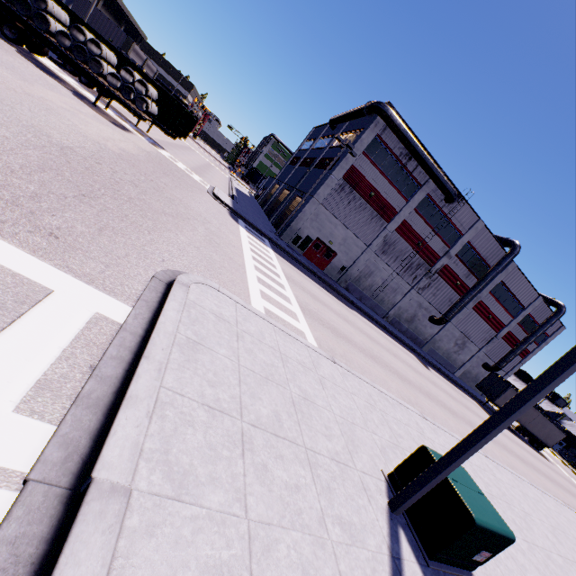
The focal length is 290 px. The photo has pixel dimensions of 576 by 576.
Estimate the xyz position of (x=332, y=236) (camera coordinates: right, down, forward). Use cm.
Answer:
(447, -519, 2891)

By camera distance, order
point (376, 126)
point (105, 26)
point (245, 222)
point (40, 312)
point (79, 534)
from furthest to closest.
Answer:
point (105, 26)
point (376, 126)
point (245, 222)
point (40, 312)
point (79, 534)

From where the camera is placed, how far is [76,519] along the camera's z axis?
210 cm

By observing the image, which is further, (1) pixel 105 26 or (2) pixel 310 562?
(1) pixel 105 26

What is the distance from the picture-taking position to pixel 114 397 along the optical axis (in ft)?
10.8

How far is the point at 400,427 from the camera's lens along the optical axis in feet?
27.6

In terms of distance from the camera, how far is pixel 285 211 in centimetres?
3347

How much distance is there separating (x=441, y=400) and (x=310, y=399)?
643 inches

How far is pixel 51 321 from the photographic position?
3615 mm

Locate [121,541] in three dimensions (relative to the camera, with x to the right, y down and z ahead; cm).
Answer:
(-126, 192, 219)

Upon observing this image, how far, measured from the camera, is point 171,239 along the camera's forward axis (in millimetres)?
8656

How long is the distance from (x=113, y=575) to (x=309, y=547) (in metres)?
2.10

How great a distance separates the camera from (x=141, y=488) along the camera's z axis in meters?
2.56

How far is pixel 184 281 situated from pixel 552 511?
1897 cm

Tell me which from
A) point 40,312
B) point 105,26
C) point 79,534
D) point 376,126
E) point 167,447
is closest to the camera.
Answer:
point 79,534

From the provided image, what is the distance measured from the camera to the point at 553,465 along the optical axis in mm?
36156

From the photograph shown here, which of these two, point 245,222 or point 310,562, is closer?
point 310,562

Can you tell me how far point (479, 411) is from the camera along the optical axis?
27.6 m

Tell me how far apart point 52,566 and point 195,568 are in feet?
3.38

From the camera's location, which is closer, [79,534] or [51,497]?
[79,534]

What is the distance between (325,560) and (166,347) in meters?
3.25

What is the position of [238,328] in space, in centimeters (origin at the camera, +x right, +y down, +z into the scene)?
(-108, 90, 636)

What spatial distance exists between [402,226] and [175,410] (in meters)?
30.6
